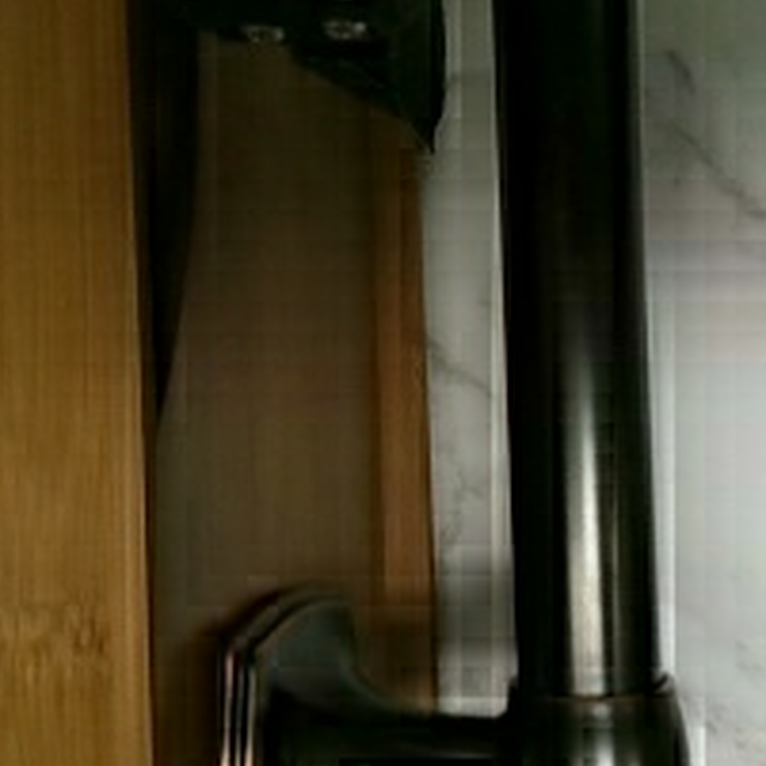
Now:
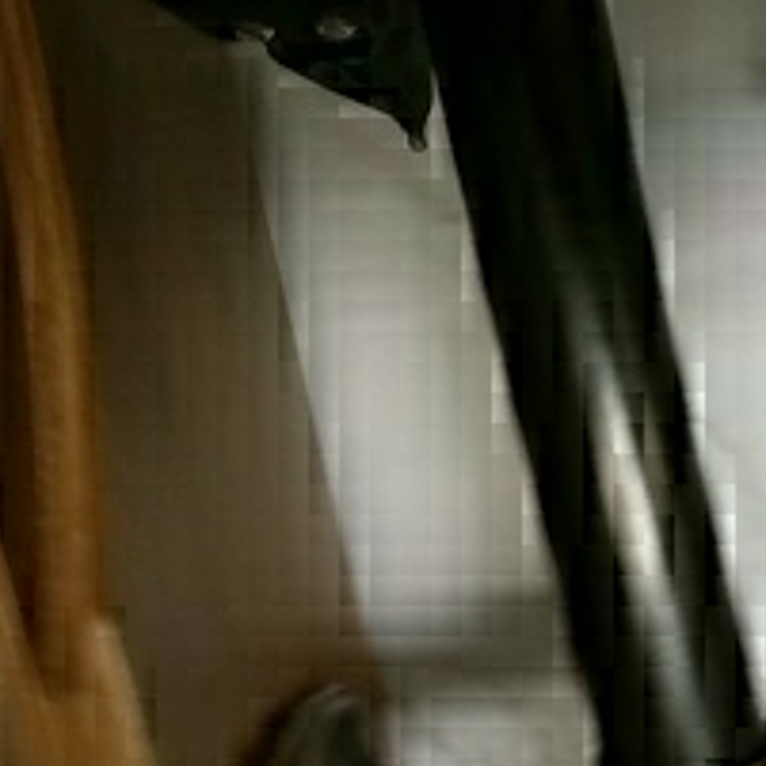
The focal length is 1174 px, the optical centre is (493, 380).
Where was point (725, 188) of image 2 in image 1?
out of view
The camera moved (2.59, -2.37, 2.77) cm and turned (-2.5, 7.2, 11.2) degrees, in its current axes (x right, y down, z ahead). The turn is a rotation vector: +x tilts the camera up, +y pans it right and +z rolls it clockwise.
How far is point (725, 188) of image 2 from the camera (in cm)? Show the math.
In image 1: out of view, so can't triangulate
Estimated depth ≈ 21.3 cm
